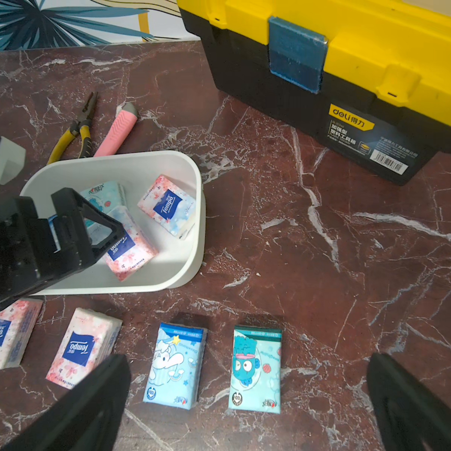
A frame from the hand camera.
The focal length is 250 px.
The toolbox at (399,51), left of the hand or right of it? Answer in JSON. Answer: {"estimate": "right"}
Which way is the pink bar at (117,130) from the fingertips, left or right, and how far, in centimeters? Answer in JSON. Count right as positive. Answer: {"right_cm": -21.5}
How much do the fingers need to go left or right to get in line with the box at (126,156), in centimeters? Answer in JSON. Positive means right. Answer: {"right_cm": -16.0}
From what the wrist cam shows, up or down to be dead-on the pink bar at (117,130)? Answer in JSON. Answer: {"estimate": "up"}
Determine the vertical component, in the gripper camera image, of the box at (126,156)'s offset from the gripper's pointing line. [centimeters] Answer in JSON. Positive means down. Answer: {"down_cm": -1.1}
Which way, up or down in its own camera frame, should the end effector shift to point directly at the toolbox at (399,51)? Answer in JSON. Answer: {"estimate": "up"}
